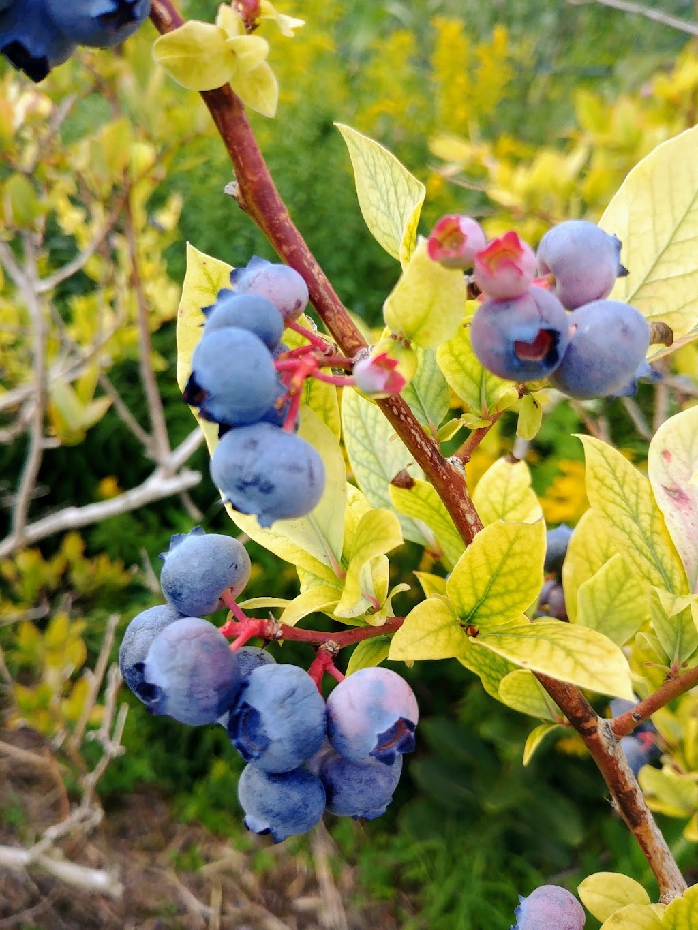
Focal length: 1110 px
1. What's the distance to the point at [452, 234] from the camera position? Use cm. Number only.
13.3
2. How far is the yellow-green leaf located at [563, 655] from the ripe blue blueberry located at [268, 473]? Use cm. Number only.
5.0
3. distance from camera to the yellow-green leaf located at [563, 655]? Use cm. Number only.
15.1
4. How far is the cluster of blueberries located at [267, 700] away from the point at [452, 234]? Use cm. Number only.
6.5
